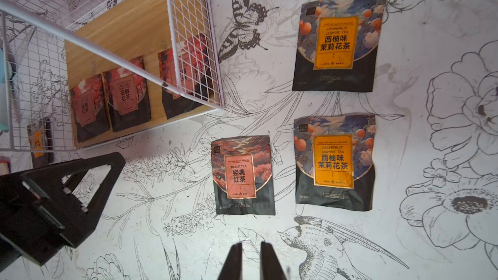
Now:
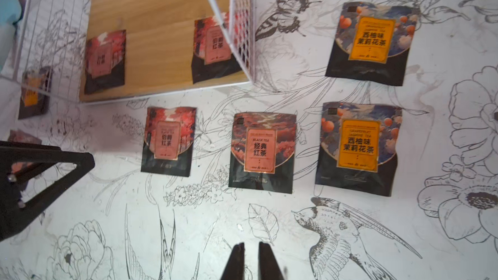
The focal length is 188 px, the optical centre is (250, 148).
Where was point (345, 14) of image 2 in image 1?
[304, 18]
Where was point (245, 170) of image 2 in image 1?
[228, 197]
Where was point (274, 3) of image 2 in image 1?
[232, 18]
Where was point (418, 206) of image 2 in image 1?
[401, 216]
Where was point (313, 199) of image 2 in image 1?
[296, 219]
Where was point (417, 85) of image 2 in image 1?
[390, 86]
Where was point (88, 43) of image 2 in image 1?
[71, 93]
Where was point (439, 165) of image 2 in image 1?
[420, 171]
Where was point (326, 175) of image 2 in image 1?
[305, 194]
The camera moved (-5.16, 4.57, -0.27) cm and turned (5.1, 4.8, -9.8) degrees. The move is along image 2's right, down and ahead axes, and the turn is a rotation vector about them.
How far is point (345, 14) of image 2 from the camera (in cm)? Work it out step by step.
In image 1: (304, 18)
Lens distortion: small, but non-square pixels can throw off triangulation
Depth ≈ 22.3 cm
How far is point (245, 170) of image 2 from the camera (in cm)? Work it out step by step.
In image 1: (228, 197)
Lens distortion: small
Without the rotation = (228, 197) rotated by (-5.1, -4.8, 9.8) degrees = (201, 210)
Shift in x = 201 − 245 = -44 px
Pixels from centre = 201 − 250 = -49 px
Depth = (focal length × move right − pixels from centre × move ahead) / shift = (188 × (-5.16) − (-49) × (-0.27)) / (-44) = (-970.08 − 13.23) / (-44) = -983.31 / (-44) = 22.3 cm
